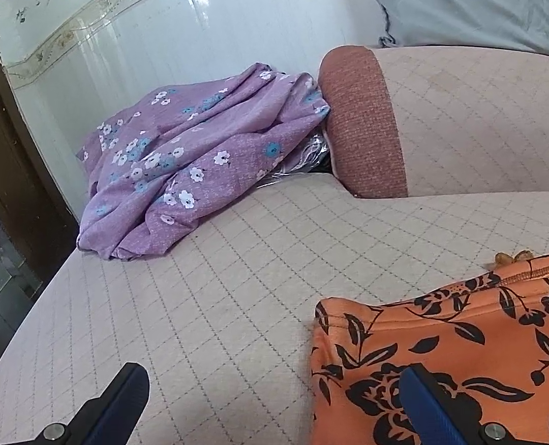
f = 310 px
What's the length of the vector from the spot at pixel column 531, row 225 to the crumpled purple flowered cloth at column 192, row 163? Tell me briefly. Answer: About 17.8 inches.
What distance is there between the pink bolster at column 477, row 127 and the spot at pixel column 95, row 155? Tell me briefly. Answer: roughly 30.0 inches
Which of the two, the crumpled purple flowered cloth at column 192, row 163 or the spot at pixel column 531, row 225, is further from the camera? Tell me briefly. Answer: Probably the crumpled purple flowered cloth at column 192, row 163.
Which has the larger distance to the camera, the pink bolster at column 477, row 127 or the spot at pixel column 116, row 399? Tell me briefly. Answer: Farther: the pink bolster at column 477, row 127
Where along the depth axis is the spot at pixel column 156, row 143, counting from the camera? Tell me briefly. Answer: About 18.9 inches from the camera.
Looking at this photo, what's the depth of the spot at pixel column 169, row 82? Tell me briefly. Answer: 27.0 inches.
How far is the spot at pixel column 169, row 82 away from the spot at pixel column 457, row 39? Tell me briefly. Answer: Around 24.9 inches, point to point.
